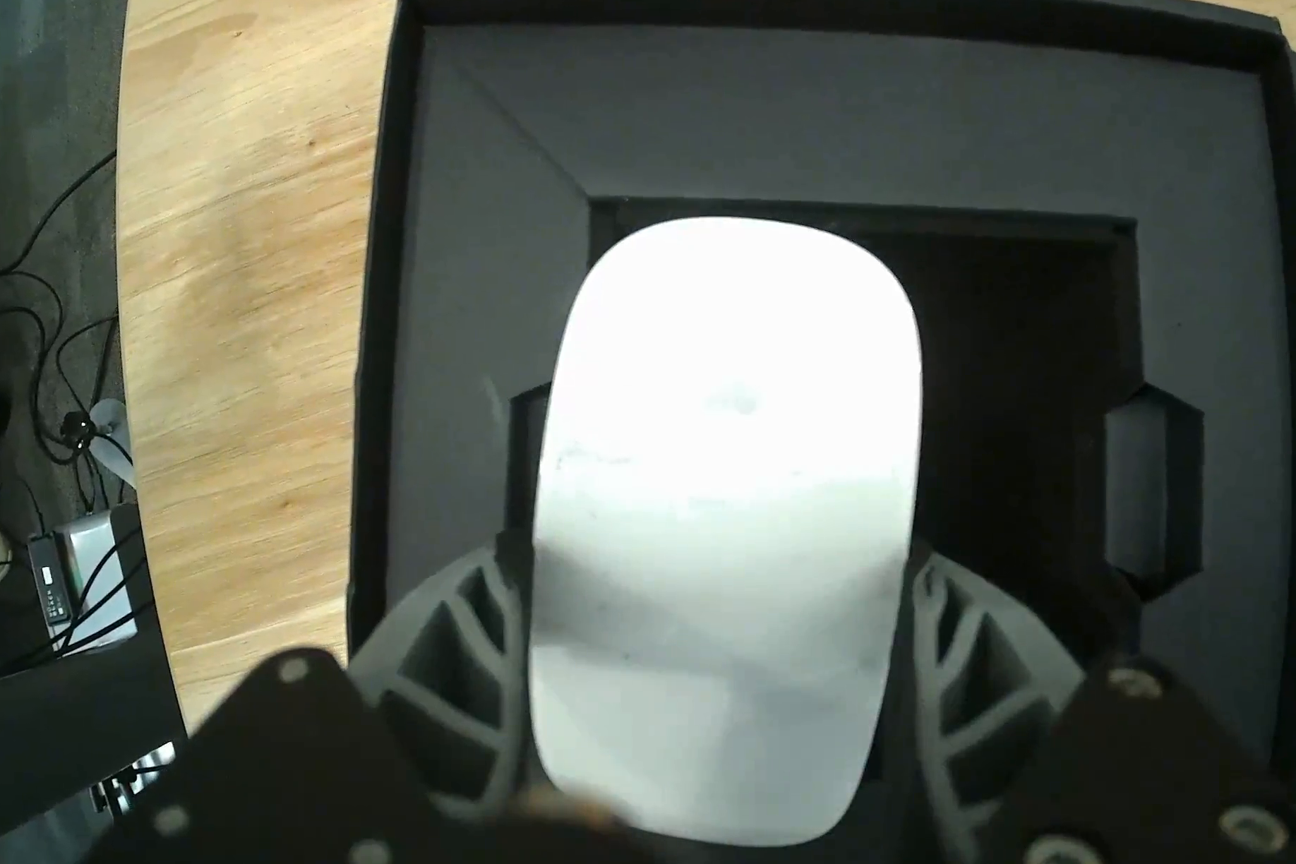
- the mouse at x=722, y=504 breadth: 5.6 cm.
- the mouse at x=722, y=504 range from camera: 9.9 cm.
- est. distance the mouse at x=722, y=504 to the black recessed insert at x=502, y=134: 9.7 cm.
